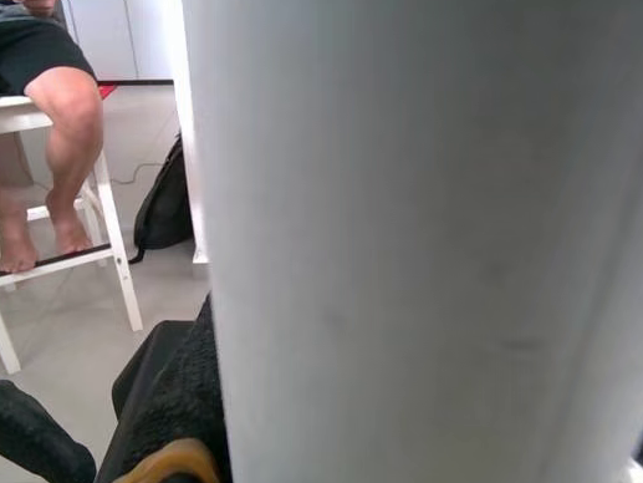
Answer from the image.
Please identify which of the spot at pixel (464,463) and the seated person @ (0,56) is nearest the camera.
The spot at pixel (464,463).

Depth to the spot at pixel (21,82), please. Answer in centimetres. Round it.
103 centimetres.

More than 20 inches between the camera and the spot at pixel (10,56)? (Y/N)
Y.

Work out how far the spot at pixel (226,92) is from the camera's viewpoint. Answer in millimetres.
51 millimetres.

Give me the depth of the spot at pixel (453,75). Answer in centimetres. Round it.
4 centimetres.

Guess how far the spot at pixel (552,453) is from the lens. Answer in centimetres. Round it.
6 centimetres.

